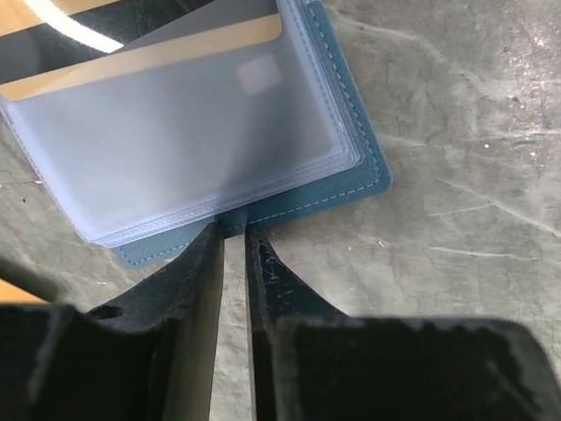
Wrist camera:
Is the orange-gold credit card at (44, 1) at a distance of less than 200 millimetres from the tips of the gripper fingers? True or false?
=> True.
